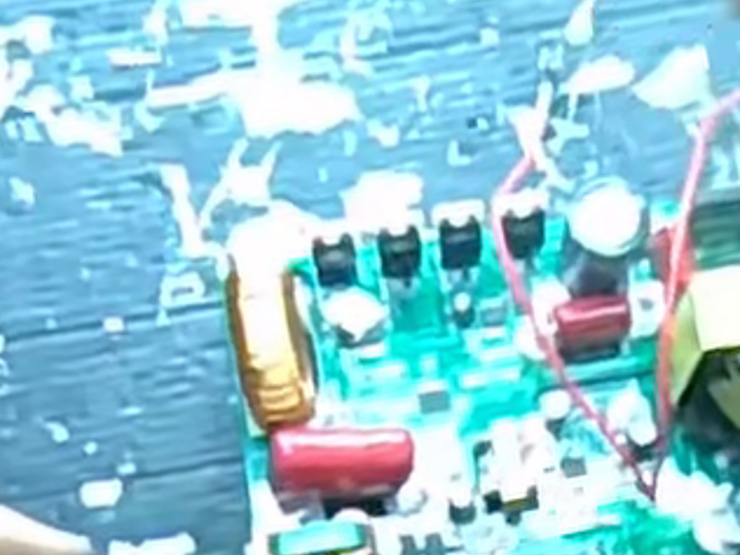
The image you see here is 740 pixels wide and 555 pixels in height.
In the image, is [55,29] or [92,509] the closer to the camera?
[92,509]

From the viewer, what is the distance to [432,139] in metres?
0.371

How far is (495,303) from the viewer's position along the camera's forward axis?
1.159 feet

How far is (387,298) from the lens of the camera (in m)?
0.355

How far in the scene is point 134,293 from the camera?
1.181ft

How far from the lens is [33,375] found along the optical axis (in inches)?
13.88

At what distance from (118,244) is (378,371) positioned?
0.064 metres

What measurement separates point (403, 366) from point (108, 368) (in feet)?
0.205

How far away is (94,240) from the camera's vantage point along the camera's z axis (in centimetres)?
36.5

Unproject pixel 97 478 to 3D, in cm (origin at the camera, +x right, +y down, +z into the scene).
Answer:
(-5.7, 4.2, 34.6)

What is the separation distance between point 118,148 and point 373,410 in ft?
0.276

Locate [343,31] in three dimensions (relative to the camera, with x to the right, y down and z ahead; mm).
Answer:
(-6, -56, 381)

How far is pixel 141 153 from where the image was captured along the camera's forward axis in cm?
37.2

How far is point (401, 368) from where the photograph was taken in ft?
1.149

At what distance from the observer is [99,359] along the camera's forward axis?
0.354 metres

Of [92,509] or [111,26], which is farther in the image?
[111,26]

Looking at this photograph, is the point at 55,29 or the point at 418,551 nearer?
the point at 418,551

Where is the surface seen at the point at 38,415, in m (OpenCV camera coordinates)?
(-0.069, 0.029, 0.350)

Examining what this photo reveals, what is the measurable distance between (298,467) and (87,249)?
7.6cm

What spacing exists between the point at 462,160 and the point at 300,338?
0.056 metres

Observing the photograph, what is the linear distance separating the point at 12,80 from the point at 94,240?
1.68 inches
